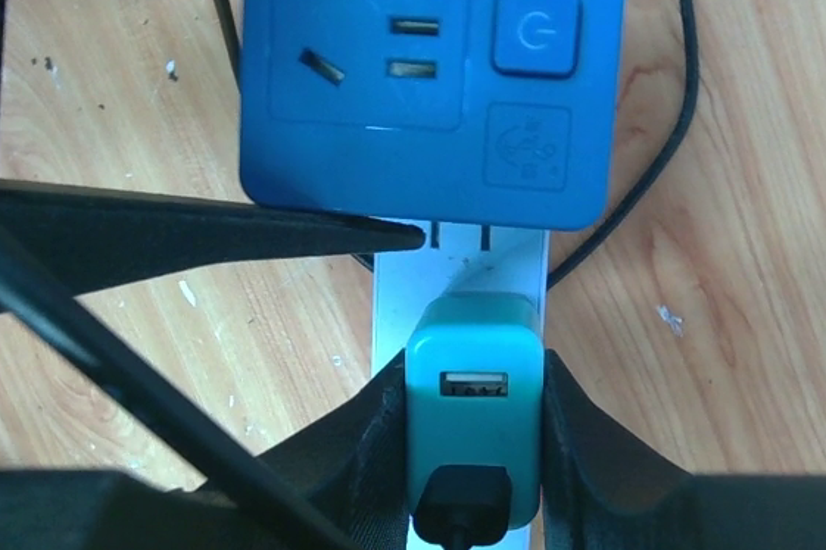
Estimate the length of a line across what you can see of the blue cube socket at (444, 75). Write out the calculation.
Physical size ≈ 5.8 cm
Edge pixels: (241, 68), (615, 81)
Size in pixels = √((615 - 241)² + (81 - 68)²) = 374 px
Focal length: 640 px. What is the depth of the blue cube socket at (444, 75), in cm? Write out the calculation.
Distance from the camera = focal length · physical size / size in pixels = 640 · 5.8 / 374 = 9.9 cm
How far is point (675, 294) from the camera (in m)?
0.18
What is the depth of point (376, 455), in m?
0.09
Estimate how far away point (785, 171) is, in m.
0.17
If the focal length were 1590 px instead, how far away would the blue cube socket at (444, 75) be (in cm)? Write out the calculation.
Distance from the camera = focal length · physical size / size in pixels = 1590 · 5.8 / 374 = 24.7 cm
